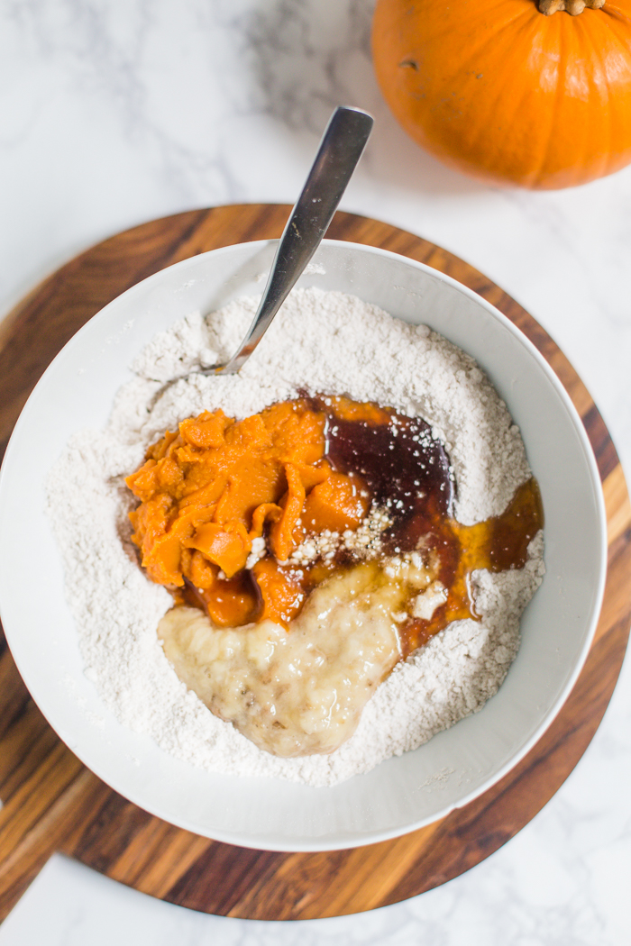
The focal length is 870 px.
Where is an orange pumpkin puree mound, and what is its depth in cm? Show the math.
Pixel: (242, 506)
Opposite edges: (152, 580), (371, 405)
Size in pixels = √((371 - 152)² + (580 - 405)²) = 280 px
Physical size ≈ 11.9 cm
Distance from the camera = focal length × physical size / size in pixels = 870 × 11.9 / 280 = 37.0 cm
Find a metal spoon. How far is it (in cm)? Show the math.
Pixel: (307, 222)
Opposite edges: (232, 374), (361, 111)
Size in pixels = √((361 - 232)² + (374 - 111)²) = 293 px
Physical size ≈ 11.1 cm
Distance from the camera = focal length × physical size / size in pixels = 870 × 11.1 / 293 = 33.0 cm
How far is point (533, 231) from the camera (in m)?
0.391
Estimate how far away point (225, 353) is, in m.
0.372
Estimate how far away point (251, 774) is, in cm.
36.3
